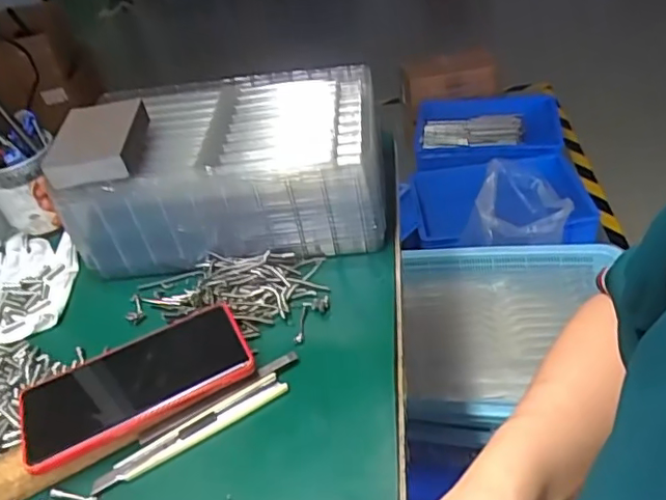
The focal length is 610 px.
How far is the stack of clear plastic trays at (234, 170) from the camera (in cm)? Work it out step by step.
Edge pixels: (49, 187), (380, 151)
Real size ≈ 32.0 cm
Apparent size = √((380 − 49)² + (187 − 151)²) = 333 px
Distance = focal length × real size ÷ apparent size = 610 × 32.0 ÷ 333 = 58.6 cm
